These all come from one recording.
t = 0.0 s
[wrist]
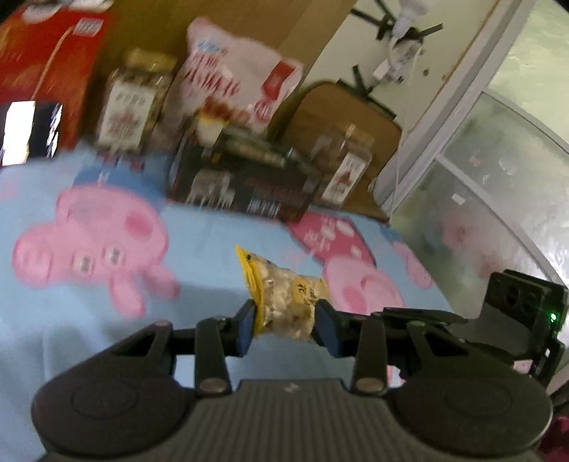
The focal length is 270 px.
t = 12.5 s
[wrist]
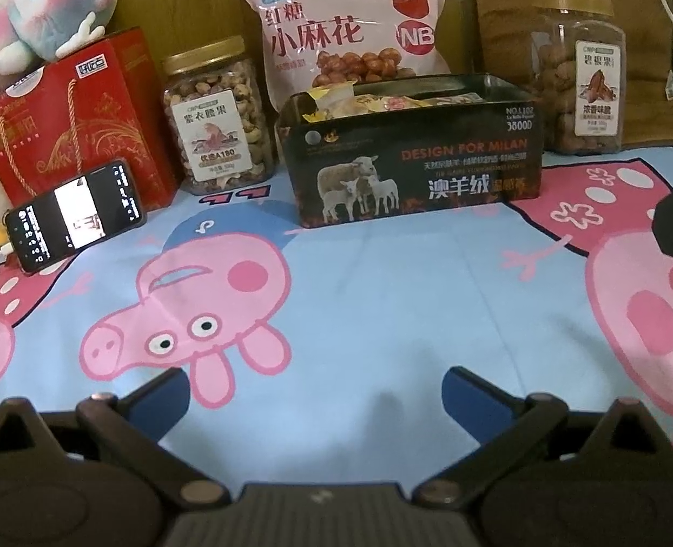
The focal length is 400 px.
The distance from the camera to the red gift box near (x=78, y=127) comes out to 13 inches.
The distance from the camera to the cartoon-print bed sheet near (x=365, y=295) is 10 inches.
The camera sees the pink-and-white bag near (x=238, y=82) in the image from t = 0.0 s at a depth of 15 inches.
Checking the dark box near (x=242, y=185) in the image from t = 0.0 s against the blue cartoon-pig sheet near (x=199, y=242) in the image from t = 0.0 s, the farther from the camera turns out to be the dark box.
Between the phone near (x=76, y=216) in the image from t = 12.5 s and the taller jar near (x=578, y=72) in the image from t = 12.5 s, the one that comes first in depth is the taller jar.
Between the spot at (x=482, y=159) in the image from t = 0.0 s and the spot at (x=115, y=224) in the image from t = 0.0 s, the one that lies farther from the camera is the spot at (x=482, y=159) in the image from t = 0.0 s.
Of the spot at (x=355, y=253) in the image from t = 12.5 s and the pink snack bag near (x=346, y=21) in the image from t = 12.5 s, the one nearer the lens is the spot at (x=355, y=253) in the image from t = 12.5 s.
